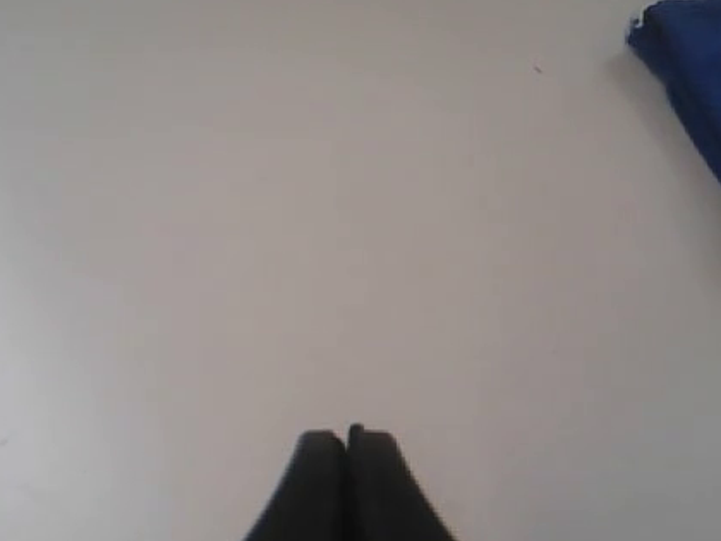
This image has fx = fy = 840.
what depth is the surface at column 491, row 38 at
Answer in a sentence.
Answer: The surface at column 491, row 38 sits 42.5 centimeters from the camera.
How far is the surface at column 541, row 241 from me, looking through this camera? Answer in a sentence.
Answer: The photo places the surface at column 541, row 241 at a depth of 31.5 centimeters.
Find the difference in distance from the camera, the surface at column 169, row 52 versus the surface at column 472, row 476. Answer in a sentence.
Answer: The offset in depth of the surface at column 169, row 52 relative to the surface at column 472, row 476 is 20.0 centimeters.
